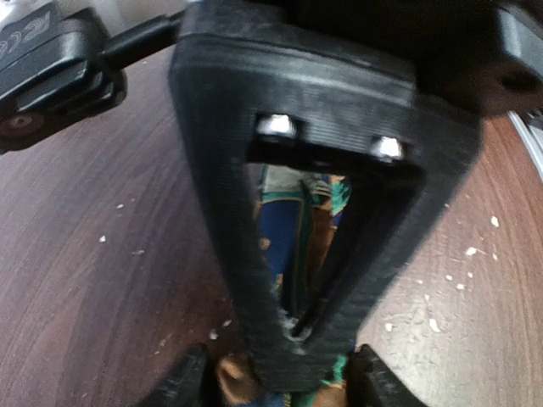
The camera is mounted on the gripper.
pixel (317, 177) z distance from camera = 0.135 m.
pixel (131, 381) camera depth = 0.089 m.
depth at pixel (463, 236) = 0.129 m.
pixel (185, 262) range from camera = 0.122 m.
nearer item, pixel (444, 270) vs pixel (108, 192) = Pixel (444, 270).
Euclidean distance pixel (108, 192) to pixel (131, 381) = 0.107 m.
camera-to-pixel (30, 182) distance = 0.156 m.
estimated 3D distance, pixel (463, 236) to pixel (444, 270) = 0.026 m.
